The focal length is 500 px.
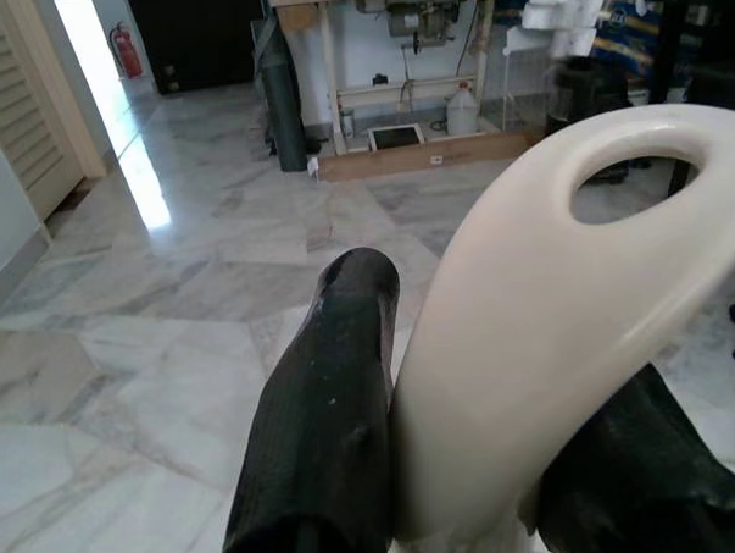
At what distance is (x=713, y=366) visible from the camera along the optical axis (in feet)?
3.399

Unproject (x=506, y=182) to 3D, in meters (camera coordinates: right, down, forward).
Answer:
(0.018, -0.012, 0.065)

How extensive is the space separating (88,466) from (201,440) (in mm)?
220

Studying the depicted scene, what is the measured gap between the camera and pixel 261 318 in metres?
1.320

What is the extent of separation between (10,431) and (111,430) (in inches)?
9.03

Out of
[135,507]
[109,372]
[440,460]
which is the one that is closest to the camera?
[440,460]

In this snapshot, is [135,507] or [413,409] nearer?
[413,409]

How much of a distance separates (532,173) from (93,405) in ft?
4.145

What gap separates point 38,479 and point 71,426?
120mm

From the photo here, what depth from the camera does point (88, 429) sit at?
1.057 metres

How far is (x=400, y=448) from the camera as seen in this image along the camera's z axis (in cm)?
6.3

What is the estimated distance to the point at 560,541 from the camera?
0.062 m

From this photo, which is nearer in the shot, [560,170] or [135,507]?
[560,170]

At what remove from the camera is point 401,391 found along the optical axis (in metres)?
0.064

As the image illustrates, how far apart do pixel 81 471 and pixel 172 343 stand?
0.365 metres

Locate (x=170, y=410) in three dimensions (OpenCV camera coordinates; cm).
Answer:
(-43.0, 29.1, 107.9)

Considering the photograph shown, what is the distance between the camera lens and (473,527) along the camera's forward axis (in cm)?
6.1

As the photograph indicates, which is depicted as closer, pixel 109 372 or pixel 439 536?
pixel 439 536

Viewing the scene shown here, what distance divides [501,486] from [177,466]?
1039 millimetres

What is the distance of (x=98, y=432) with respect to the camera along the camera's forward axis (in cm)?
104.9

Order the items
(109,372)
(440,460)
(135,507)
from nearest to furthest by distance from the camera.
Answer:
(440,460) < (135,507) < (109,372)

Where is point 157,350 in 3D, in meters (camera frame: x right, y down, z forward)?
(-0.529, 0.187, 1.249)

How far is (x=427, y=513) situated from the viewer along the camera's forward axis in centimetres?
6.2
